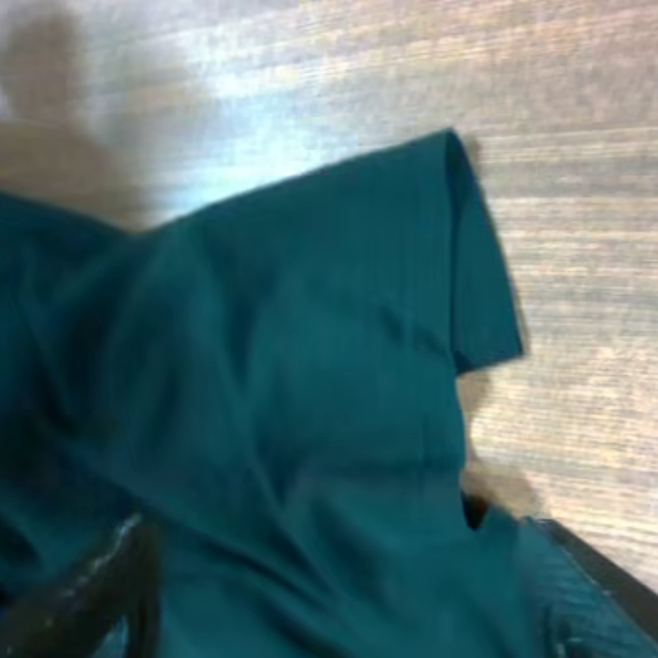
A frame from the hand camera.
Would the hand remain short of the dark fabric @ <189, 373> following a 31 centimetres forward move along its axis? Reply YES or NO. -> NO
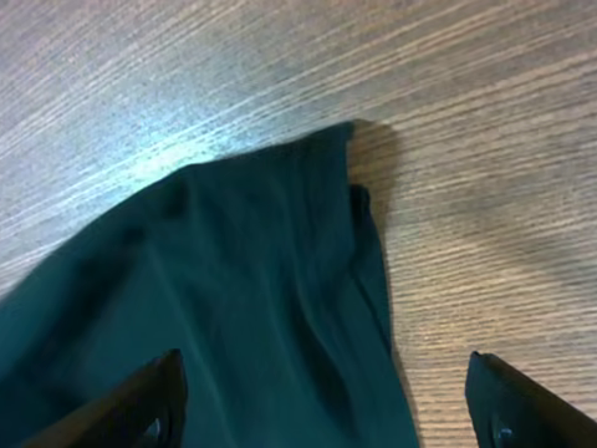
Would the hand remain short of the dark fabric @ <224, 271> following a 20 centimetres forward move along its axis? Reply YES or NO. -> NO
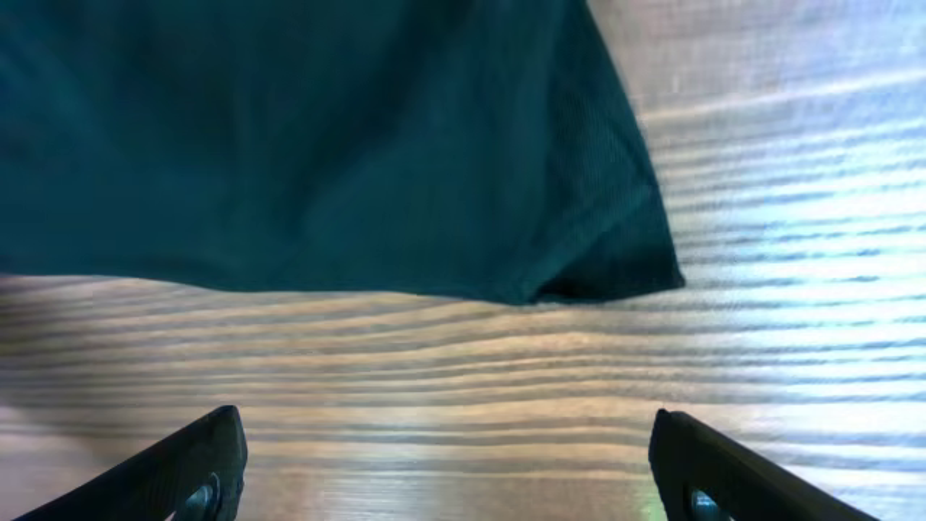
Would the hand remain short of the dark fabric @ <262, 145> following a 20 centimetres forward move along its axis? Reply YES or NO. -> NO
